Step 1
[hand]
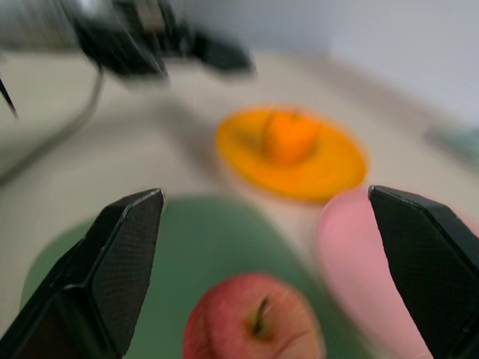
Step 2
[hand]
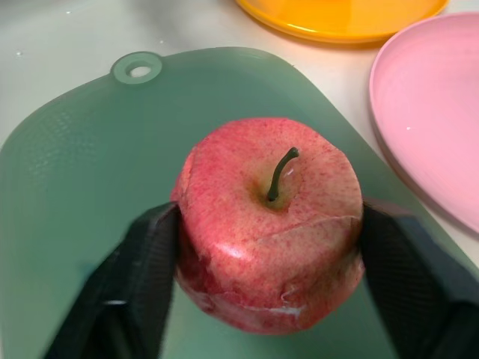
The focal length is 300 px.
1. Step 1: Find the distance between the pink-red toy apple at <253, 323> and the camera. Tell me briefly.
About 15.3cm.
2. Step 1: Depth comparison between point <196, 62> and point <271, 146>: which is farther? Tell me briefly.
Point <271, 146> is the more distant one.
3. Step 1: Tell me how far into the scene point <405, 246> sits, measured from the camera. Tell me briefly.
It's about 8.0cm away.
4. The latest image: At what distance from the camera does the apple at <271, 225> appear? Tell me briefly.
7.8cm.
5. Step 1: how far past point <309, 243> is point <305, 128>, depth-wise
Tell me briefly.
Point <305, 128> is 8.8cm farther back.
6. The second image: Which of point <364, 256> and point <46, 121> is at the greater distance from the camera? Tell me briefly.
Point <46, 121> is deeper.
